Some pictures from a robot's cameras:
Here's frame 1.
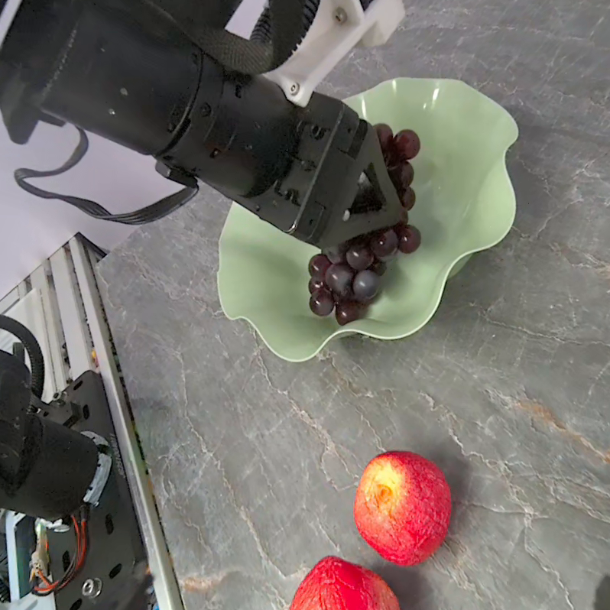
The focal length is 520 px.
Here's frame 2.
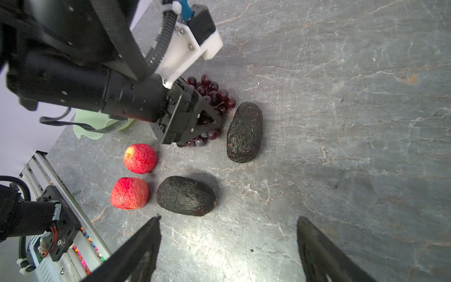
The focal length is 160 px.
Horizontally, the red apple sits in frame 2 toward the left.
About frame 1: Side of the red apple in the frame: right.
